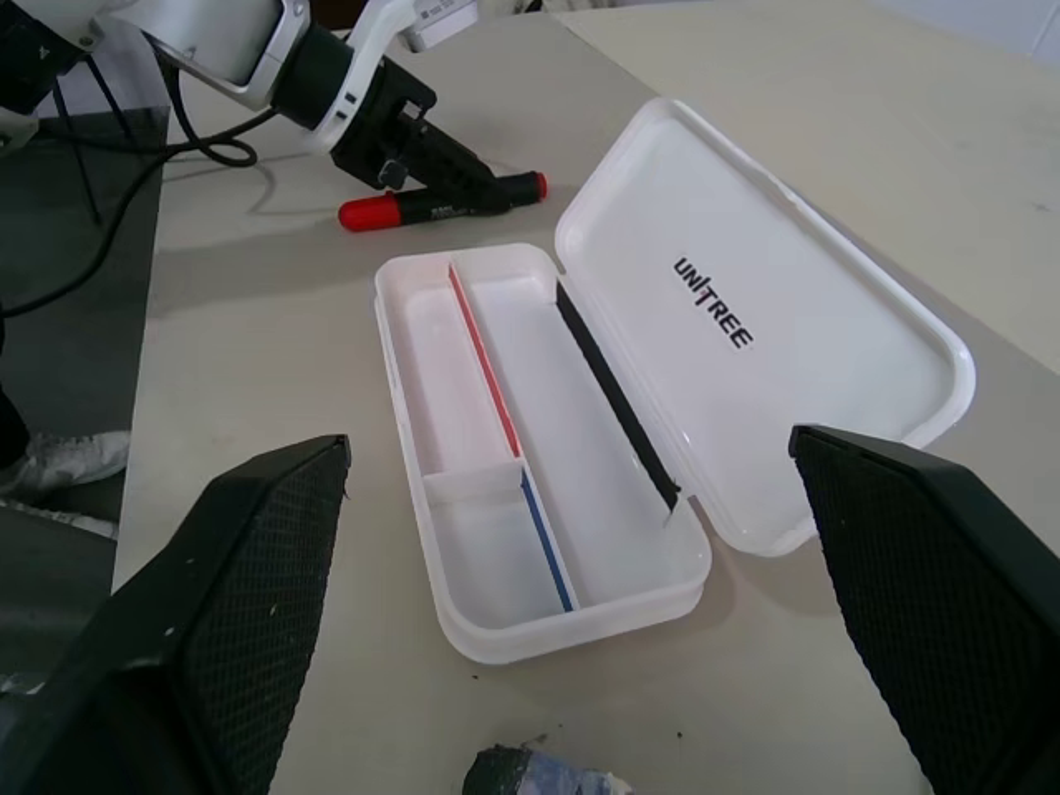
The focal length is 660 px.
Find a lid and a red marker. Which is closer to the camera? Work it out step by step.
Lid: at (749, 323), depth: about 22.0 cm
Red marker: at (406, 207), depth: about 36.7 cm
Compare the depths: 22.0 < 36.7
Closer: lid
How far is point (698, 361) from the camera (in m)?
0.235
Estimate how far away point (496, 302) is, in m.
0.316
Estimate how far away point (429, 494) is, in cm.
23.0
